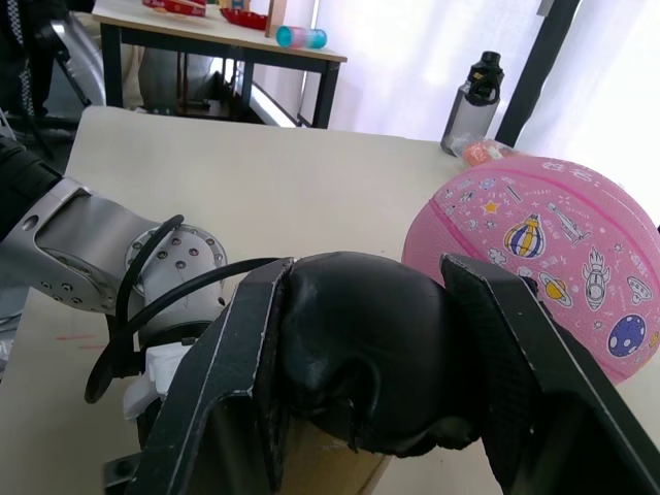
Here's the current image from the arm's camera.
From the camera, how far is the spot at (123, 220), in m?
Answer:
0.234 m
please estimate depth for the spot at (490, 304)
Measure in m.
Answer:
0.069 m
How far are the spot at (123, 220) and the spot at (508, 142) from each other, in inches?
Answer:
37.5 in
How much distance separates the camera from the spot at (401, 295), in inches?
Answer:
2.9 in
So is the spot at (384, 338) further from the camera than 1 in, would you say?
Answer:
yes
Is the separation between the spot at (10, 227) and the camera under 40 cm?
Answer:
yes
